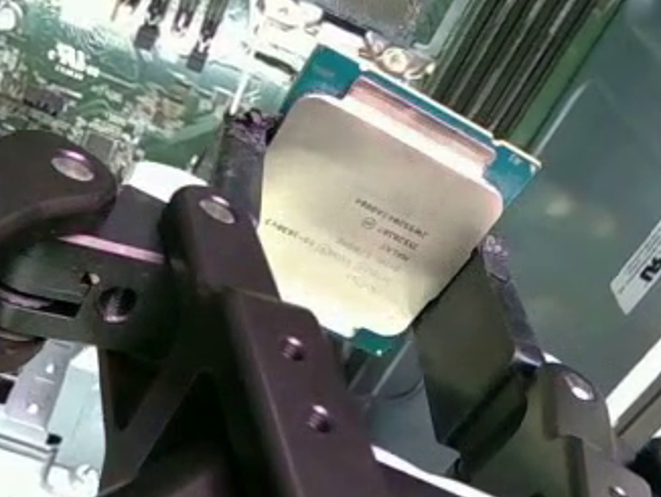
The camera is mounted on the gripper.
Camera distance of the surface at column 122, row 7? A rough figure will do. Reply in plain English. About 304mm.
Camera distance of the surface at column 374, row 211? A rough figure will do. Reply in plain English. About 149mm.
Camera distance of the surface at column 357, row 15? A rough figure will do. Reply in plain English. About 304mm.
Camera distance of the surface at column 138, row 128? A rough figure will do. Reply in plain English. About 332mm.
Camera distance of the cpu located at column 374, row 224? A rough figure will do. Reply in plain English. About 150mm.
